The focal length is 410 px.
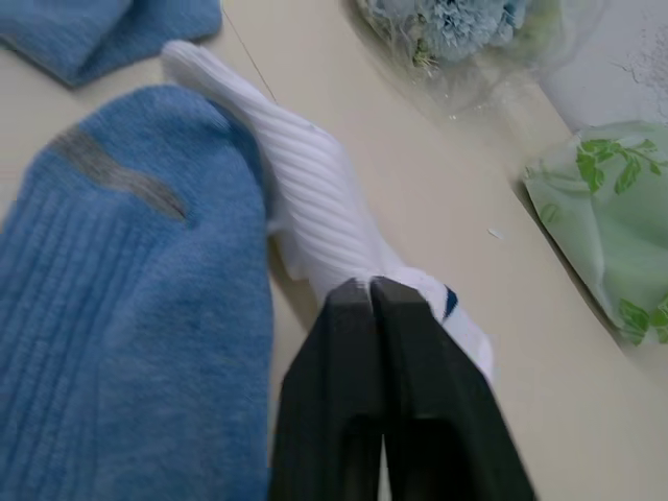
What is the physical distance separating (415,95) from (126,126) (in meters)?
0.20

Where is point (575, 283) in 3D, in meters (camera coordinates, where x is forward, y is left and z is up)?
(0.285, -0.169, -0.023)

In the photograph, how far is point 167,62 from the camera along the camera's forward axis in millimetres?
136

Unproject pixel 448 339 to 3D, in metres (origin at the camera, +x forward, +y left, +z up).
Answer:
(0.072, -0.020, -0.016)

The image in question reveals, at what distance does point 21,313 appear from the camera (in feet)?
0.29

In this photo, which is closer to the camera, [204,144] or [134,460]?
[134,460]

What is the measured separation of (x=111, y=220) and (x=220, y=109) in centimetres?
4.9

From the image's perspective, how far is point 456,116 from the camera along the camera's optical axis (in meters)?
0.29

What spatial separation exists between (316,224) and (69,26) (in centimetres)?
10.0

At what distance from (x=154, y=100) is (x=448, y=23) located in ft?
0.65

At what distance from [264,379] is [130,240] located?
0.167 ft

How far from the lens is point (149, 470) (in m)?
0.09

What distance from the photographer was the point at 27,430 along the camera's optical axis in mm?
84

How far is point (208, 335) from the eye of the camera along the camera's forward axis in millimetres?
102

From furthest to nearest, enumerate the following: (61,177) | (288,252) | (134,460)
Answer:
1. (288,252)
2. (61,177)
3. (134,460)

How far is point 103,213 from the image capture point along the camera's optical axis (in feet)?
0.34

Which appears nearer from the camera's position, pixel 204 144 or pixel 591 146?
pixel 204 144

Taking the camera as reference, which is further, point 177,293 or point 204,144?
point 204,144

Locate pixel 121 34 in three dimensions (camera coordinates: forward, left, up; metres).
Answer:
(0.142, 0.075, 0.076)

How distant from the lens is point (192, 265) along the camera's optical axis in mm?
105

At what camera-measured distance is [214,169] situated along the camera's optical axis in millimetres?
122

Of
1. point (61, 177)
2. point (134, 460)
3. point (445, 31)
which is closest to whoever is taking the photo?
point (134, 460)
